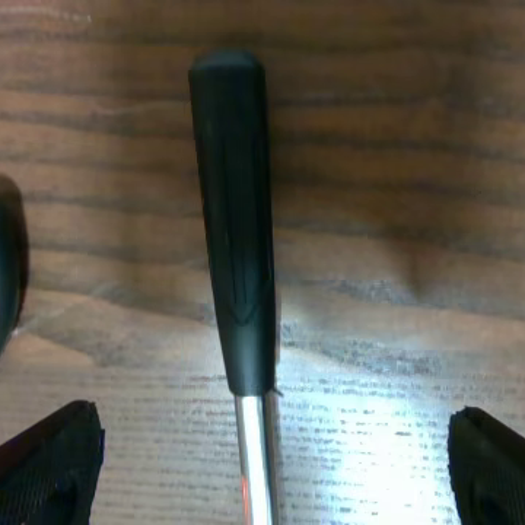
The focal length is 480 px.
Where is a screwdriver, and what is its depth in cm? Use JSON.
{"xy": [226, 72], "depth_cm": 10.1}
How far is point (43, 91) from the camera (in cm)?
11.7
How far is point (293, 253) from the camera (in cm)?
12.2
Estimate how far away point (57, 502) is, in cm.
8.1
